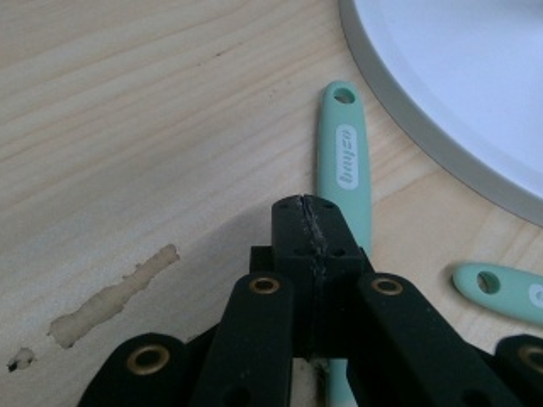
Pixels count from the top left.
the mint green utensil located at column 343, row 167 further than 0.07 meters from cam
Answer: Yes.
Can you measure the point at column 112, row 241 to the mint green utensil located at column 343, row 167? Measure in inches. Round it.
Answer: Close to 3 inches.
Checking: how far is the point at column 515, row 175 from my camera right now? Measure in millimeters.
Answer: 123 millimeters, roughly.
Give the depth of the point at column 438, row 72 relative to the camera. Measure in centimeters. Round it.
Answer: It's roughly 14 centimeters from the lens.
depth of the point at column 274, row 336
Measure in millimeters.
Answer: The camera is 58 millimeters from the point at column 274, row 336.
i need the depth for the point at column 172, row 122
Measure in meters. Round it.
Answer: The point at column 172, row 122 sits about 0.13 meters away.
